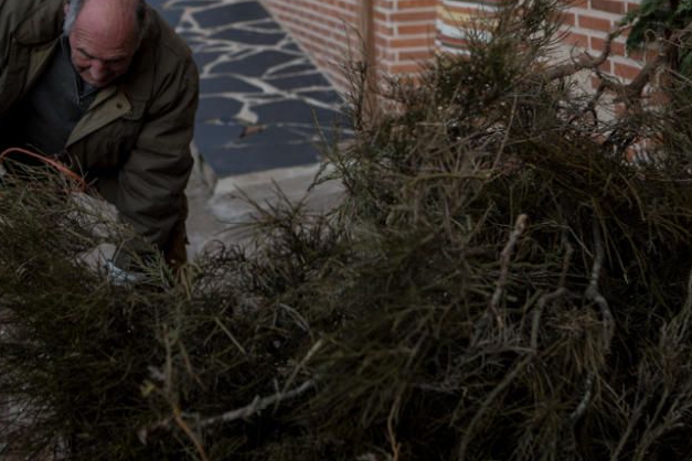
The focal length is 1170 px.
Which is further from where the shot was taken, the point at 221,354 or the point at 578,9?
the point at 578,9

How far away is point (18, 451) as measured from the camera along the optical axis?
8.11 ft

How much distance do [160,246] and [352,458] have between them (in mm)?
1820

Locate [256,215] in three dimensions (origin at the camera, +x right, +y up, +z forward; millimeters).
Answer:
(-222, 37, 2906)

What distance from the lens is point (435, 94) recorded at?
266cm

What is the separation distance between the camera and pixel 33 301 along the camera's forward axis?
96.8 inches

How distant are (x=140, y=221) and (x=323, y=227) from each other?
1.16m

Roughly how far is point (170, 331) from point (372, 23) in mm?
5604

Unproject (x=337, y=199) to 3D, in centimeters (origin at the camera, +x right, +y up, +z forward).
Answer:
(-2, 8, 299)

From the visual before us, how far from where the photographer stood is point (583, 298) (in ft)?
7.71

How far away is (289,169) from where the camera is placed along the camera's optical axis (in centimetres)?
720

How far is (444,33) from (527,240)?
3576mm

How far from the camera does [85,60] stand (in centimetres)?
352

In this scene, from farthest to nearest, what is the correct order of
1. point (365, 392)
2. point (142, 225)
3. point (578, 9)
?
point (578, 9), point (142, 225), point (365, 392)

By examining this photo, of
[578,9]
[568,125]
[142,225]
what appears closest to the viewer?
[568,125]

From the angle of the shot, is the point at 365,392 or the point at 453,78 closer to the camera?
the point at 365,392

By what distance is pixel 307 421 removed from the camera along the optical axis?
2240 mm

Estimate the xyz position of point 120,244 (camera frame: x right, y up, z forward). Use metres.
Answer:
(-0.54, -0.03, 2.80)

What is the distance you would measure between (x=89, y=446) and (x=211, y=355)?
31 cm

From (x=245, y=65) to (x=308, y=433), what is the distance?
285 inches

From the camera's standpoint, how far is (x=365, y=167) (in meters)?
2.55

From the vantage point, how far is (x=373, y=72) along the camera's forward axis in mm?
3142

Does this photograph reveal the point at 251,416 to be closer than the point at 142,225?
Yes
